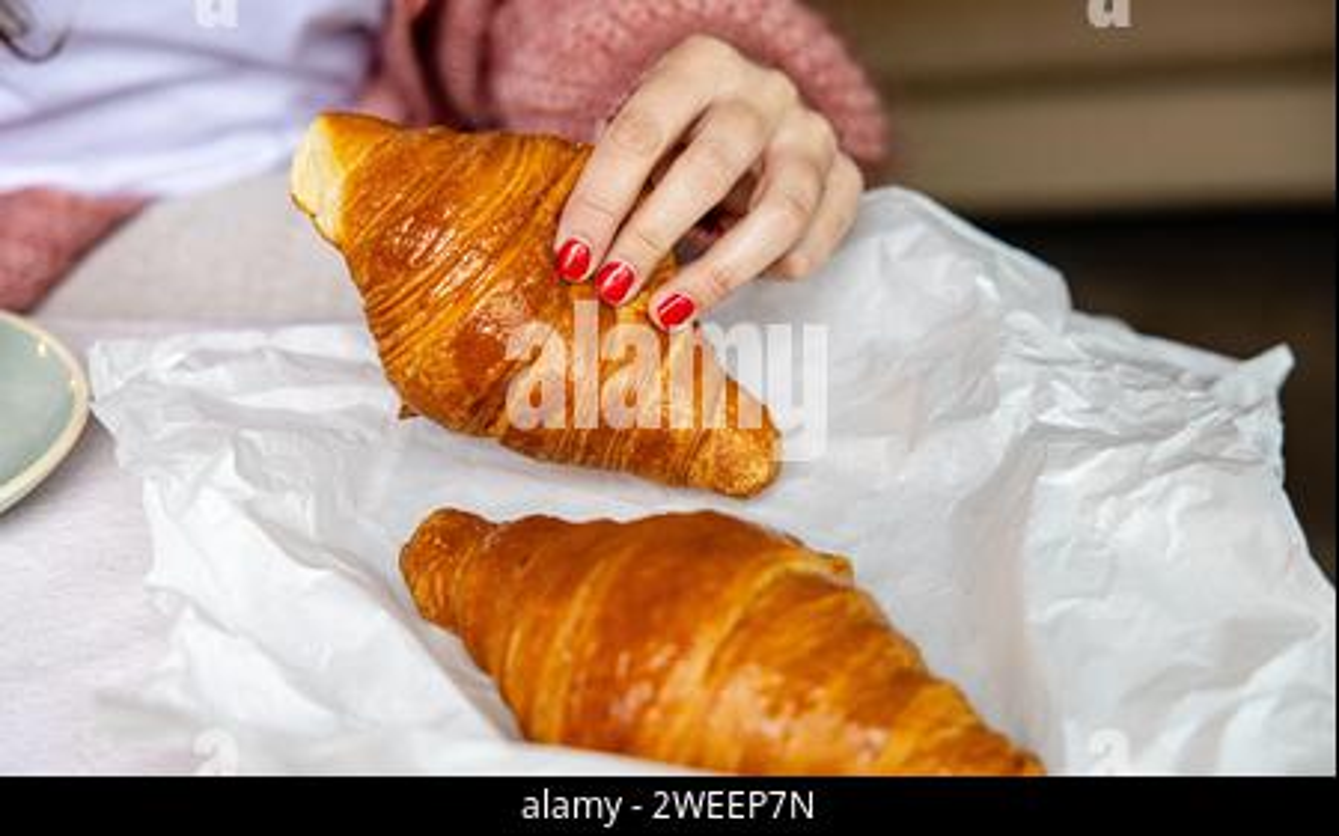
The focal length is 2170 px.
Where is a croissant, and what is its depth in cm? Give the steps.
Pixel: (694, 647)
Endpoints: (403, 563), (1039, 766)
Size in the image = √((1039 - 403)² + (766 - 563)²) = 668 px
Actual size ≈ 16.0 cm
Depth = focal length × actual size / size in the image = 2170 × 16.0 / 668 = 52.0 cm
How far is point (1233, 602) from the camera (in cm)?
54.3
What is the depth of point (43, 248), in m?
0.753
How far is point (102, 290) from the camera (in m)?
0.759
